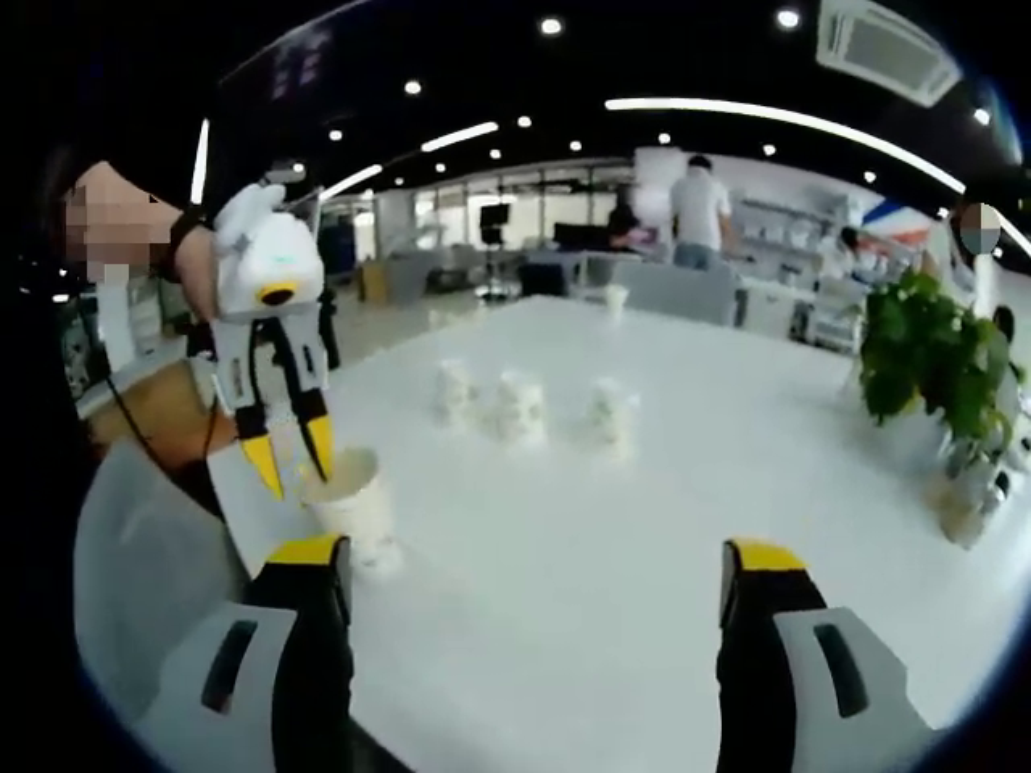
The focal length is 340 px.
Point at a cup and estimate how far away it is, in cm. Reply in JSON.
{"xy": [521, 395], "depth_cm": 38.9}
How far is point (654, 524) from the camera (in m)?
0.293
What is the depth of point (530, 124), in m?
3.615
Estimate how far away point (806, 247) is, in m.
3.240
